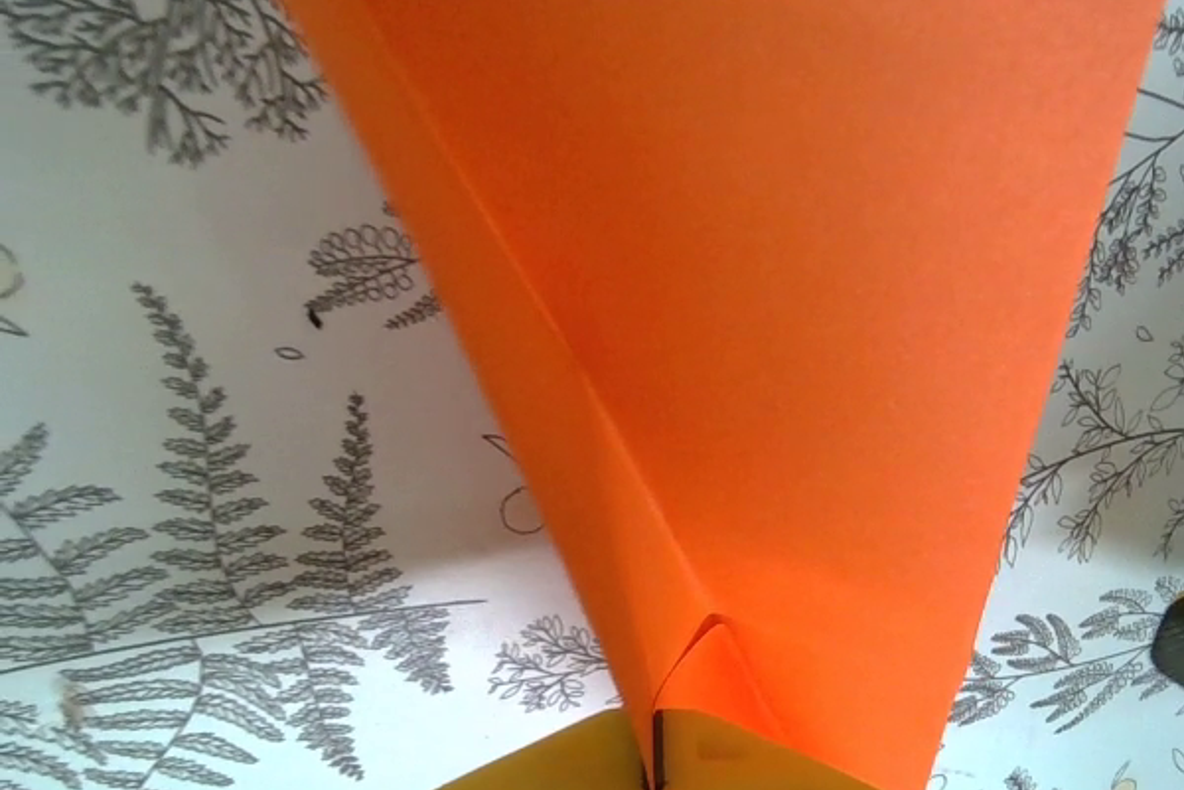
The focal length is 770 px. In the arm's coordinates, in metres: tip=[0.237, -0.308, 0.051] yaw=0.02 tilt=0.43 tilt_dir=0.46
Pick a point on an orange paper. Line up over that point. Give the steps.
Orange paper: at (752, 241)
Where the gripper would land: (563, 616)
Gap right in the image ≈ 0.019 m
Gap up in the image ≈ 0.059 m
Image right, in the arm's axes = (cos(yaw), sin(yaw)) = (cos(0.02), sin(0.02)) = (1.000, 0.020)
Image up, in the arm's axes = (-sin(yaw), cos(yaw)) = (-0.020, 1.000)
Move = gap right × image right + gap up × image up = 0.019 × (1.000, 0.020) + 0.059 × (-0.020, 1.000) = (0.018, 0.059) m
New position = tip + move = (0.237, -0.308) + (0.018, 0.059) = (0.255, -0.249) m
Length of the move = √(0.018² + 0.059²) = 0.062 m
Lined up to begin with (within 0.02 m)? 0.062 ≥ 0.02, so no
